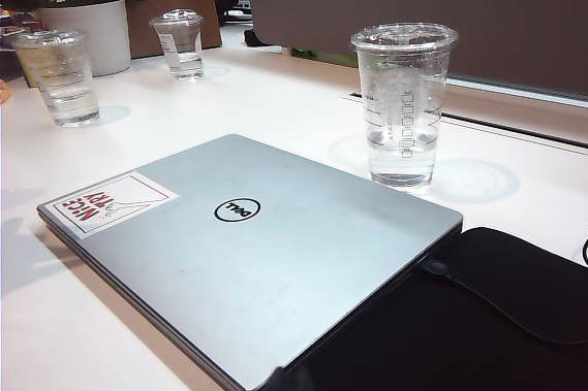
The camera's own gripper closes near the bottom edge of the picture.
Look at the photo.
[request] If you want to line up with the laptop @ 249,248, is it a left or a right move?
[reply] Left.
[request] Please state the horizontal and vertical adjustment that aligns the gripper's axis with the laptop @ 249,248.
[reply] Left 6.3 centimeters, down 13.5 centimeters.
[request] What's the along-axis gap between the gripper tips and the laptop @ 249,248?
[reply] Approx. 22.6 centimeters.
